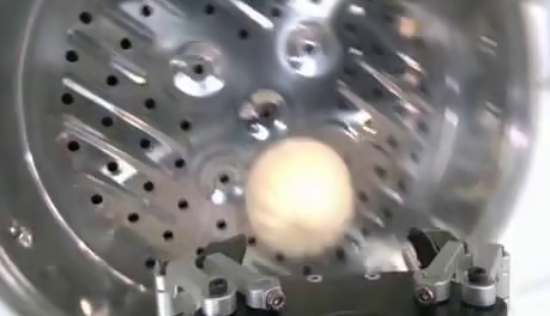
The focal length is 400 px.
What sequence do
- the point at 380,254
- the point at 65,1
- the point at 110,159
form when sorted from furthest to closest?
the point at 380,254
the point at 110,159
the point at 65,1

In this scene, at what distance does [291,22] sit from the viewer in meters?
0.254

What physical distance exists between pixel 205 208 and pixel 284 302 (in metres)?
0.132

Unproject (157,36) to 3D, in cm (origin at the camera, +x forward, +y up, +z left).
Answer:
(24.3, 7.3, 7.0)

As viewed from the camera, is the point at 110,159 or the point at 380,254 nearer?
the point at 110,159

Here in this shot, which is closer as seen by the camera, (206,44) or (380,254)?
(206,44)

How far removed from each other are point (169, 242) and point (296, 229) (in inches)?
3.63

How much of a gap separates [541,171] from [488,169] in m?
0.338

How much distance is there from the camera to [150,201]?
0.262 m

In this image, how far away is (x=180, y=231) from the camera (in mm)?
270

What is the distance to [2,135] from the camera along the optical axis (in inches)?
8.35

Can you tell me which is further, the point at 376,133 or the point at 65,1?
the point at 376,133

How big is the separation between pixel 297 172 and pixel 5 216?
14.8 centimetres

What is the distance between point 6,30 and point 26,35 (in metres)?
0.012

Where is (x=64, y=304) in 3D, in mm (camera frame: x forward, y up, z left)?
(211, -74, 107)

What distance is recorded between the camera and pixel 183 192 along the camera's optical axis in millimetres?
265

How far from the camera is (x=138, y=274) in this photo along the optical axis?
0.257 meters

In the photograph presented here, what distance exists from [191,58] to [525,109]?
0.205 meters

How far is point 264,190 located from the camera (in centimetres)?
23.2

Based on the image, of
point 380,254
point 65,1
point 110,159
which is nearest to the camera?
point 65,1

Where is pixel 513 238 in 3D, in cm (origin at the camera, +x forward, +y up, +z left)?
(51.0, -11.0, -32.4)

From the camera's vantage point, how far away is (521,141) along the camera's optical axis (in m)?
0.225

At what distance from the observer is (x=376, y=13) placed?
261 mm
